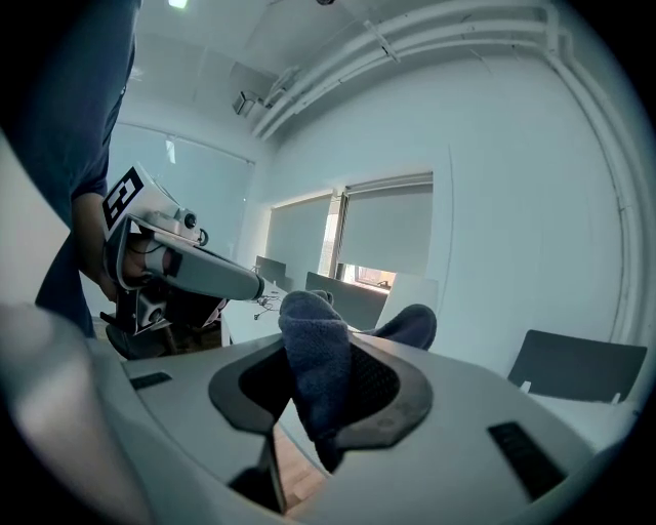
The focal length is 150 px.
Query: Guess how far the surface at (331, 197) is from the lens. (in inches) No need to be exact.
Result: 54 in.
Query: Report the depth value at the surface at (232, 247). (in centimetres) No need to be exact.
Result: 204 cm.
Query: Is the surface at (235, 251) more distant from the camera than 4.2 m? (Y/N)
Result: N.
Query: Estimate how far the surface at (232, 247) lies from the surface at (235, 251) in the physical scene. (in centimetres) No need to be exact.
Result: 7 cm.
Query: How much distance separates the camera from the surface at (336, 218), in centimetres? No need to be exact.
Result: 138 cm.
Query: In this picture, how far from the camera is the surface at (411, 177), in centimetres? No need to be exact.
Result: 89 cm.
